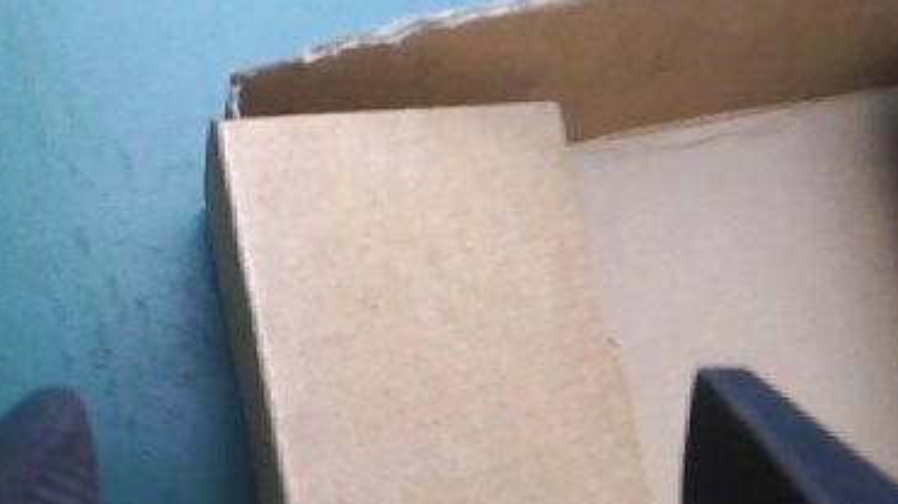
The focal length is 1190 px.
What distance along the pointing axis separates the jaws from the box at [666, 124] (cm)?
25.0 cm.
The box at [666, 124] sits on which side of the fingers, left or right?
Right.
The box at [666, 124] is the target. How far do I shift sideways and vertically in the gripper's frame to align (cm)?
9.0 cm right, 5.3 cm down.
